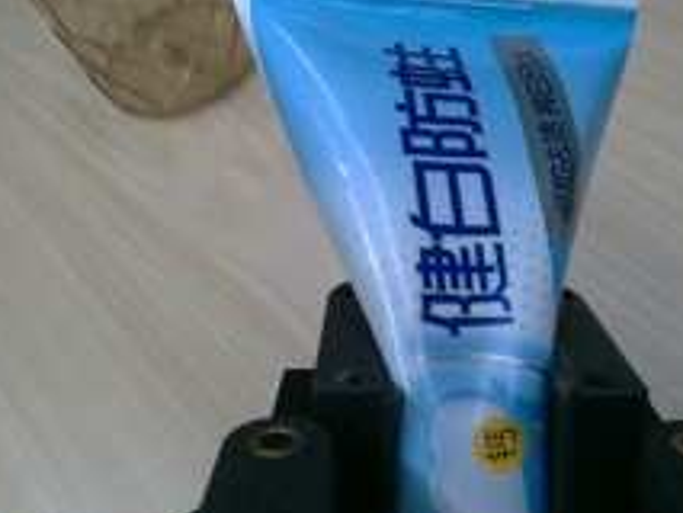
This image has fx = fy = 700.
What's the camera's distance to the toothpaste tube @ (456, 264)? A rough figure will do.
That's 8 centimetres.
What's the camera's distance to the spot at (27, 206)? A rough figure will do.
That's 27 centimetres.
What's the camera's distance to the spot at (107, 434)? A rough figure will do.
That's 21 centimetres.
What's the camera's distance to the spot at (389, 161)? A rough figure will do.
That's 8 centimetres.
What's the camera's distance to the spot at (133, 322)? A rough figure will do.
That's 23 centimetres.
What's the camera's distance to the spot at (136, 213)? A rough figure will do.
That's 26 centimetres.
